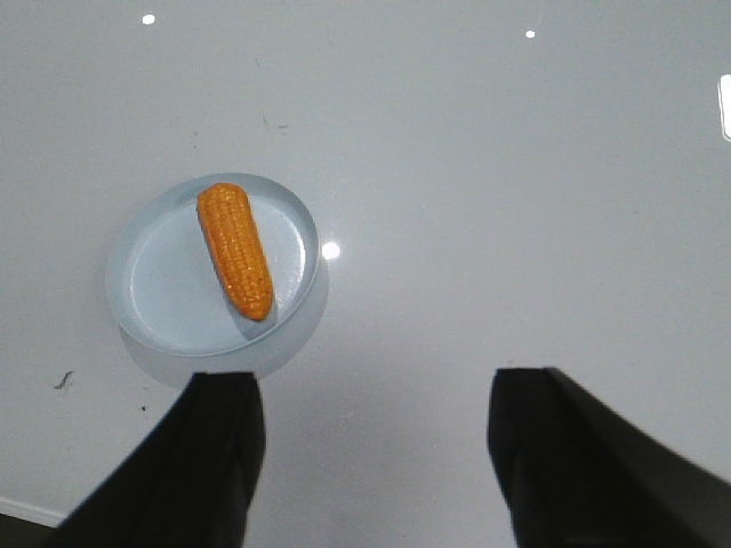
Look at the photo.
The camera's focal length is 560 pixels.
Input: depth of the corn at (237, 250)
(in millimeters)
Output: 458 millimeters from the camera.
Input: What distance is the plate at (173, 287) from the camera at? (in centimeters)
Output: Around 49.2 centimeters.
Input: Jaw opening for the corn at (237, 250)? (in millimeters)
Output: The corn at (237, 250): about 41 millimeters.
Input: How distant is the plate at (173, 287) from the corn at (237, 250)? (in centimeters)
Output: Somewhere around 7.8 centimeters.
